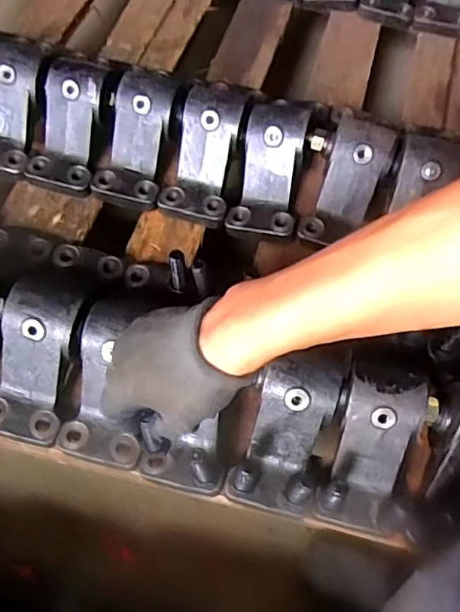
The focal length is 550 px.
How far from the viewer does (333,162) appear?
0.65 m

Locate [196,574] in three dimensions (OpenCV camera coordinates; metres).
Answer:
(-0.036, 0.297, 0.578)

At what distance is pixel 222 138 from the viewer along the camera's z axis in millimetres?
665

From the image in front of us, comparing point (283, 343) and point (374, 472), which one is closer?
point (283, 343)

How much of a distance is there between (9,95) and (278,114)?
0.32m

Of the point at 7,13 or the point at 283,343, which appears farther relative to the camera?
the point at 7,13

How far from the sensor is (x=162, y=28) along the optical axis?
0.86m

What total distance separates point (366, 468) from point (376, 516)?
0.04 m

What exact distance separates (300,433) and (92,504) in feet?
0.90

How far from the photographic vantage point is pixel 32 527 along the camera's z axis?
1.939 feet

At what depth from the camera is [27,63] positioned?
2.227 ft

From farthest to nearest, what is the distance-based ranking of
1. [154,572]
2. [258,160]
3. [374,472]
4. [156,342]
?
[258,160] → [154,572] → [374,472] → [156,342]

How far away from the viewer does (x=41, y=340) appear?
1.673 ft

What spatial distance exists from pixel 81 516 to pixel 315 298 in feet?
1.37

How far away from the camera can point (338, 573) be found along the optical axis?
56.1 cm

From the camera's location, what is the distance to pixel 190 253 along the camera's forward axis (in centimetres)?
65.9

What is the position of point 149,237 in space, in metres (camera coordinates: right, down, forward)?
(-0.095, -0.079, 0.666)

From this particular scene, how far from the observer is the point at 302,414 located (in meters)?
0.49

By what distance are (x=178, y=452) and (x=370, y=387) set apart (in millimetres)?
186

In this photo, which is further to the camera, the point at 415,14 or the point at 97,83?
the point at 415,14

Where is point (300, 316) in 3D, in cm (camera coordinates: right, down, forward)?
(4.4, 0.7, 34.6)

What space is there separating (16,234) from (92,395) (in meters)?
0.23

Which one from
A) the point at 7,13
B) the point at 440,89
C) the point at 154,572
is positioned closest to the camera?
the point at 154,572
